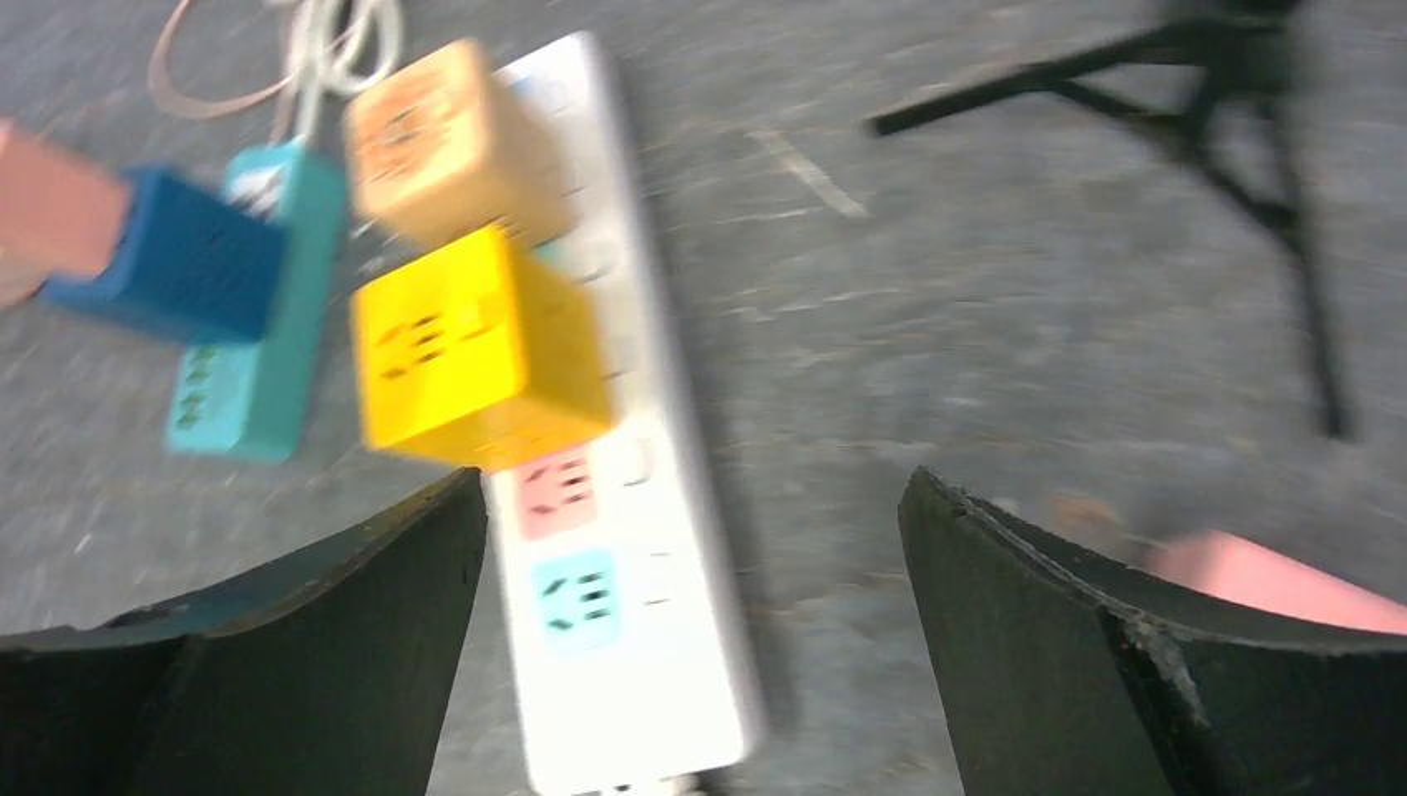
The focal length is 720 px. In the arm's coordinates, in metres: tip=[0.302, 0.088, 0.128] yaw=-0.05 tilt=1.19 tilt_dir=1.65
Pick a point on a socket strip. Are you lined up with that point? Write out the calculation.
Socket strip: at (632, 664)
Spot straight below the gripper: (801, 533)
Error right in the image ≈ -0.052 m
Error up in the image ≈ -0.044 m
Image right, in the arm's axes = (cos(yaw), sin(yaw)) = (cos(-0.05), sin(-0.05)) = (0.999, -0.050)
Image up, in the arm's axes = (-sin(yaw), cos(yaw)) = (0.050, 0.999)
Move = error right × image right + error up × image up = -0.052 × (0.999, -0.050) + (-0.044) × (0.050, 0.999) = (-0.054, -0.041) m
New position = tip + move = (0.302, 0.088) + (-0.054, -0.041) = (0.248, 0.047) m
Distance to move = √((-0.054)² + (-0.041)²) = 0.068 m
Lined up (within 0.02 m)? 0.068 ≥ 0.02, so no
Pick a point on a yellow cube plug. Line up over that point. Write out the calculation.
Yellow cube plug: at (481, 360)
Spot straight below the gripper: (801, 533)
Error right in the image ≈ -0.076 m
Error up in the image ≈ 0.045 m
Image right, in the arm's axes = (cos(yaw), sin(yaw)) = (cos(-0.05), sin(-0.05)) = (0.999, -0.050)
Image up, in the arm's axes = (-sin(yaw), cos(yaw)) = (0.050, 0.999)
Move = error right × image right + error up × image up = -0.076 × (0.999, -0.050) + 0.045 × (0.050, 0.999) = (-0.074, 0.049) m
New position = tip + move = (0.302, 0.088) + (-0.074, 0.049) = (0.228, 0.137) m
Distance to move = √((-0.074)² + 0.049²) = 0.089 m
Lined up before the move (within 0.02 m)? 0.089 ≥ 0.02, so no
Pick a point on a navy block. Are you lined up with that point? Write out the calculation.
Navy block: at (188, 282)
Spot straight below the gripper: (801, 533)
Error right in the image ≈ -0.236 m
Error up in the image ≈ 0.103 m
Image right, in the arm's axes = (cos(yaw), sin(yaw)) = (cos(-0.05), sin(-0.05)) = (0.999, -0.050)
Image up, in the arm's axes = (-sin(yaw), cos(yaw)) = (0.050, 0.999)
Move = error right × image right + error up × image up = -0.236 × (0.999, -0.050) + 0.103 × (0.050, 0.999) = (-0.231, 0.115) m
New position = tip + move = (0.302, 0.088) + (-0.231, 0.115) = (0.071, 0.203) m
Distance to move = √((-0.231)² + 0.115²) = 0.258 m
Lined up (within 0.02 m)? 0.258 ≥ 0.02, so no
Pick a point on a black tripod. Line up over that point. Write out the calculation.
Black tripod: at (1228, 37)
Spot straight below the gripper: (801, 533)
Error right in the image ≈ 0.132 m
Error up in the image ≈ 0.119 m
Image right, in the arm's axes = (cos(yaw), sin(yaw)) = (cos(-0.05), sin(-0.05)) = (0.999, -0.050)
Image up, in the arm's axes = (-sin(yaw), cos(yaw)) = (0.050, 0.999)
Move = error right × image right + error up × image up = 0.132 × (0.999, -0.050) + 0.119 × (0.050, 0.999) = (0.138, 0.112) m
New position = tip + move = (0.302, 0.088) + (0.138, 0.112) = (0.440, 0.200) m
Distance to move = √(0.138² + 0.112²) = 0.178 m
Lined up before the move (within 0.02 m)? 0.178 ≥ 0.02, so no
